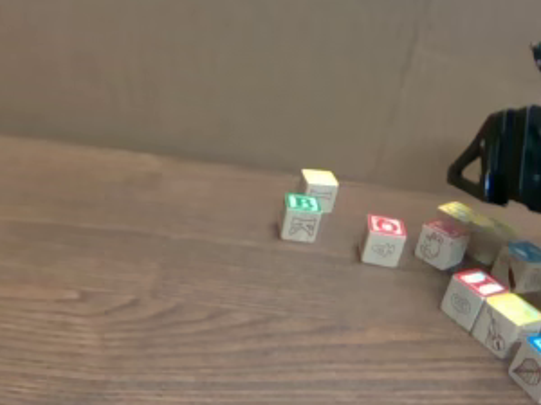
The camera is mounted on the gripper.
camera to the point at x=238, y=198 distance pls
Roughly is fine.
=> 0.55 m
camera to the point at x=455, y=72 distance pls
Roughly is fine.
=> 0.59 m
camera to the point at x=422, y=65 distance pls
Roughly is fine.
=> 0.59 m
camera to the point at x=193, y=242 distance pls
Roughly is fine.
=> 0.47 m
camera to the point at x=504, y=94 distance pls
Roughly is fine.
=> 0.61 m
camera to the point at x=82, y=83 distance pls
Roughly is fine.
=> 0.59 m
